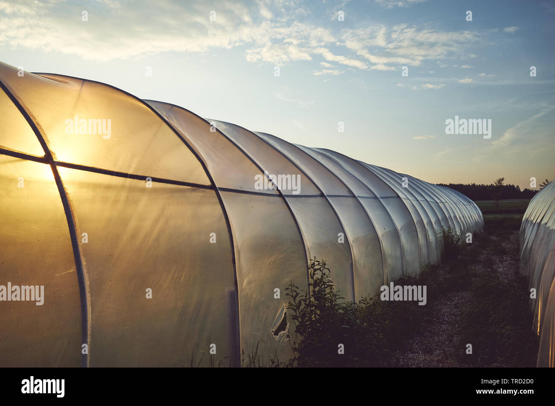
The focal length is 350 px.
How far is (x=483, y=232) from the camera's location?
92.7 ft

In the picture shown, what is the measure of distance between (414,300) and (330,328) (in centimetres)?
397

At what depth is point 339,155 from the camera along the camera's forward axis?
1225 centimetres

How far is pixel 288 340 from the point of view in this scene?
4969 mm

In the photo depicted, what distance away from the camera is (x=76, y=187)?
3.33 metres

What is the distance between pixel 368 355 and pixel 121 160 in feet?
14.1

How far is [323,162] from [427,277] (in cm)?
483

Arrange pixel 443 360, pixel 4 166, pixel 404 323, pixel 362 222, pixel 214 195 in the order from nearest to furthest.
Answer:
1. pixel 4 166
2. pixel 214 195
3. pixel 443 360
4. pixel 404 323
5. pixel 362 222

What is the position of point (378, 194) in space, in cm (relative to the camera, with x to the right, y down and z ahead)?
(302, -24, 1044)

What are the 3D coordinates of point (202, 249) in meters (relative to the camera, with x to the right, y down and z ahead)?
(-0.89, 0.55, 4.13)

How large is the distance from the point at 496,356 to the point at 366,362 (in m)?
2.35

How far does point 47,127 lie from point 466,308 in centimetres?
856

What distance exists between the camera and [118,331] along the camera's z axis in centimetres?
327

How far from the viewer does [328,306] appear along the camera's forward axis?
5258mm

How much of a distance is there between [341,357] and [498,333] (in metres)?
3.28

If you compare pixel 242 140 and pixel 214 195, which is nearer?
pixel 214 195

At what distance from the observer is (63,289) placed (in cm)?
306

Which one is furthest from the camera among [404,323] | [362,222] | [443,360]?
[362,222]

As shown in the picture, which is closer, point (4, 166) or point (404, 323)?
point (4, 166)

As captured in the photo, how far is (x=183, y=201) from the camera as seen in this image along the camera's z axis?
13.8ft

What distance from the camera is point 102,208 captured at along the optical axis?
11.4 ft

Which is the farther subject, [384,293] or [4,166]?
[384,293]

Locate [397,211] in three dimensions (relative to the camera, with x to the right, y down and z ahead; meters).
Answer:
(3.72, 0.25, 10.83)
